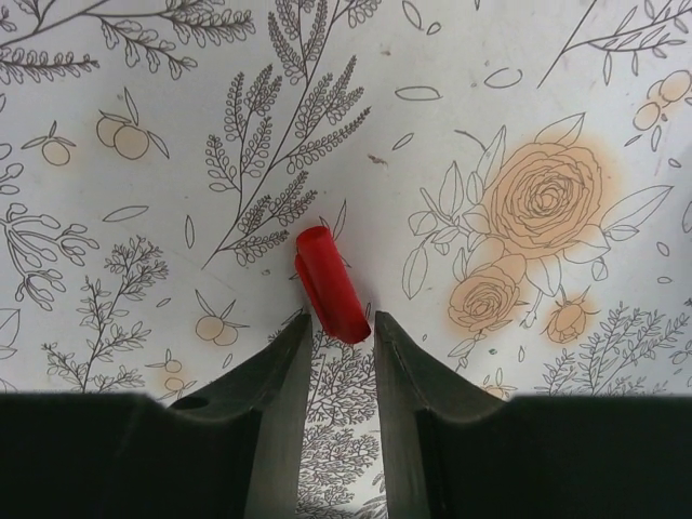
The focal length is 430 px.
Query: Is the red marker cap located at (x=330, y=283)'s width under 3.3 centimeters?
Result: Yes
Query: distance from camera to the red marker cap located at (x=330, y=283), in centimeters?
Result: Around 13.6 centimeters
